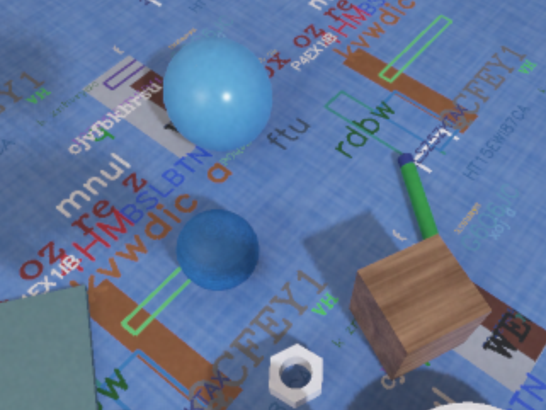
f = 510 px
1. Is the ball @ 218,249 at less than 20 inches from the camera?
yes
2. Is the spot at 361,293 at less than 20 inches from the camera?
yes
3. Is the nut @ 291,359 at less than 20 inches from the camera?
yes
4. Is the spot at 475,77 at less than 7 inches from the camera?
no
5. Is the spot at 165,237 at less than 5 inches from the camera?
no
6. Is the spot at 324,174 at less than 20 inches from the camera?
yes
